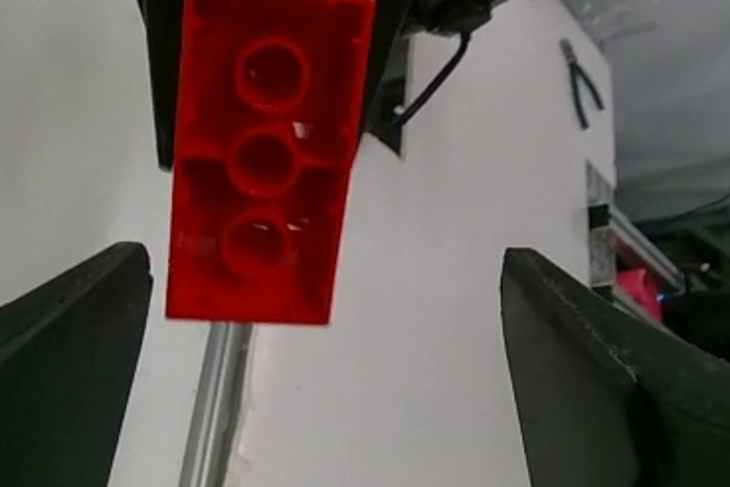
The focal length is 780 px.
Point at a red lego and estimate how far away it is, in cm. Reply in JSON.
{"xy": [273, 64], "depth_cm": 13.8}
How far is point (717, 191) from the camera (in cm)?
278.4
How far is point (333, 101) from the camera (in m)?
0.143
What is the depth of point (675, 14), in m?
1.125
